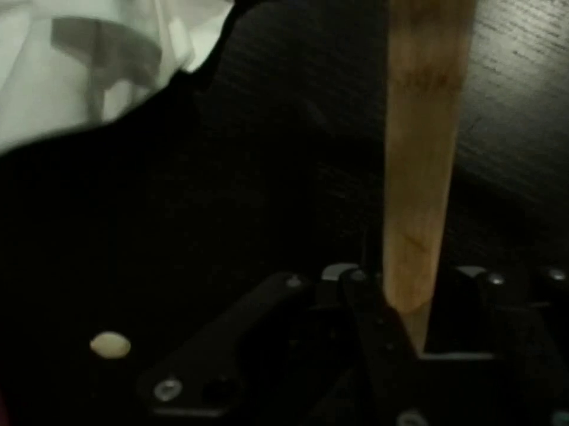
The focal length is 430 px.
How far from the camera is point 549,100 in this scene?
0.611 ft

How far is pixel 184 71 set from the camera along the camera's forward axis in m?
0.195

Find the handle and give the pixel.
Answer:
(422,148)

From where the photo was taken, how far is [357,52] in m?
0.189

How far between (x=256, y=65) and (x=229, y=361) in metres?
0.140

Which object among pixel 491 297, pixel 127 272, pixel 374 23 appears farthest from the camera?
pixel 127 272

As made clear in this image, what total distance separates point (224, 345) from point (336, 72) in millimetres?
136

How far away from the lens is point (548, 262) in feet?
0.639

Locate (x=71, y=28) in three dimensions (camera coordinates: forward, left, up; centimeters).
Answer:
(15.9, 7.6, 6.6)

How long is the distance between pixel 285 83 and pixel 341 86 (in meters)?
0.025

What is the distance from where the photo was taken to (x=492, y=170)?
0.627 ft

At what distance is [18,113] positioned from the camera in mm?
160

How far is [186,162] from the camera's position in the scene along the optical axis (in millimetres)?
200

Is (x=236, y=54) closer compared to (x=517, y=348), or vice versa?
(x=517, y=348)

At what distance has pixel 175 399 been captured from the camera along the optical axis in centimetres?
8.2

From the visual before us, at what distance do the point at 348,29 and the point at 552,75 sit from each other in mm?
90

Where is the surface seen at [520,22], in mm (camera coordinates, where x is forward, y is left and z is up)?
(183, -101, 82)

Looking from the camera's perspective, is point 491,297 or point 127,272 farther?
point 127,272
